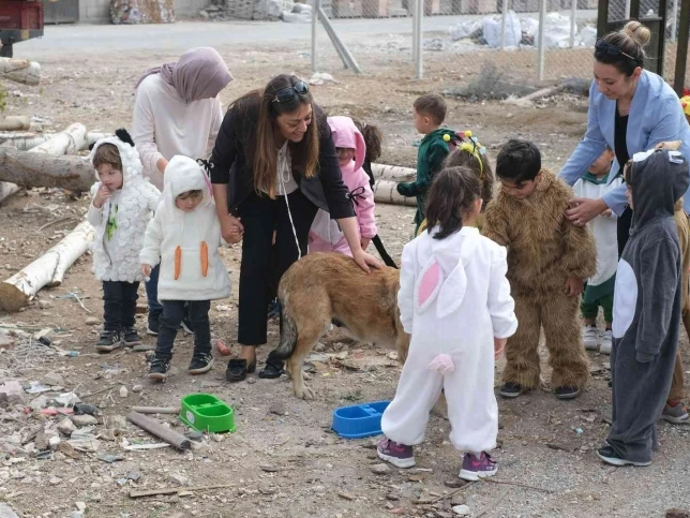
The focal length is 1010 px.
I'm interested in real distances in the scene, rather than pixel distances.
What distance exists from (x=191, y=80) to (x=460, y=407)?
3117mm

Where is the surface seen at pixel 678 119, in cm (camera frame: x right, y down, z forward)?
(189, -79, 573)

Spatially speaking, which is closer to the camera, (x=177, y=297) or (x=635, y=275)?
(x=635, y=275)

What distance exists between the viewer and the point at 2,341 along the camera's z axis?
6842 mm

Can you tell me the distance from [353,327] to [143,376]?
1429 mm

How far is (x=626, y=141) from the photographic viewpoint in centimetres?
590

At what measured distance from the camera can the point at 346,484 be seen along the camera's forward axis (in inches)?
198

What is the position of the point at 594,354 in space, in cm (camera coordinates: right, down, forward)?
(174, 66, 704)

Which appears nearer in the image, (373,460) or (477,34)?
(373,460)

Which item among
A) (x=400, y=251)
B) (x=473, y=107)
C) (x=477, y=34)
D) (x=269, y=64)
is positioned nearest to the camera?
(x=400, y=251)

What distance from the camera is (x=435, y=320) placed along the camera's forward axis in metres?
4.91

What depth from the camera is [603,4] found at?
14.3 m

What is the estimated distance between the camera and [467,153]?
6.14 m

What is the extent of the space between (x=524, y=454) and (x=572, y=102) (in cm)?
1359

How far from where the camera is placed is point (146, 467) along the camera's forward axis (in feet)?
17.0

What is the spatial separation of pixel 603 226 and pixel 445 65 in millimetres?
16263

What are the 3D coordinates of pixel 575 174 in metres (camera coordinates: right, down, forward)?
(1.46, -0.54, 6.40)

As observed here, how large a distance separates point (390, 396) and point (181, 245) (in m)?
1.60

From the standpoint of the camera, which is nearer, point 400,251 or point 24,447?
point 24,447

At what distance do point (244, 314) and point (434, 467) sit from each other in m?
1.76

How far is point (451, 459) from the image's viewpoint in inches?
210

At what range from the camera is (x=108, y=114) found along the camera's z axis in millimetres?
15813

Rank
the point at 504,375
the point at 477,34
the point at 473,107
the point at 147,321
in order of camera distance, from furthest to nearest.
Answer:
the point at 477,34
the point at 473,107
the point at 147,321
the point at 504,375
